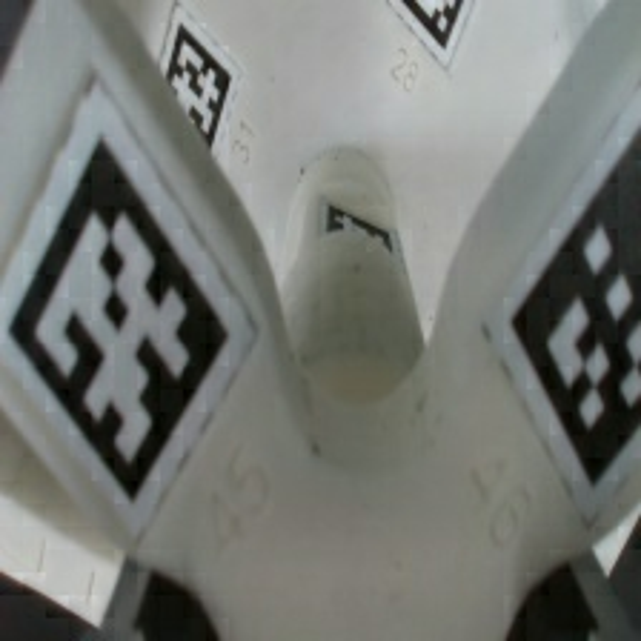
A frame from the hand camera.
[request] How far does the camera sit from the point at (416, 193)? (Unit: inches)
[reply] 6.8 inches
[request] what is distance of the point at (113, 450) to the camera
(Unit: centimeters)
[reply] 6.0 centimeters
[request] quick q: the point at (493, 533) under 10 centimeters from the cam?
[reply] yes
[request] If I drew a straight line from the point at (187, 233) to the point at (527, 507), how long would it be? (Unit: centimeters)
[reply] 5.3 centimeters
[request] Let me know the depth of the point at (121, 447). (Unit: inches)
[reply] 2.4 inches
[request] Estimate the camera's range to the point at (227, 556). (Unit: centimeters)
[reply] 6.7 centimeters
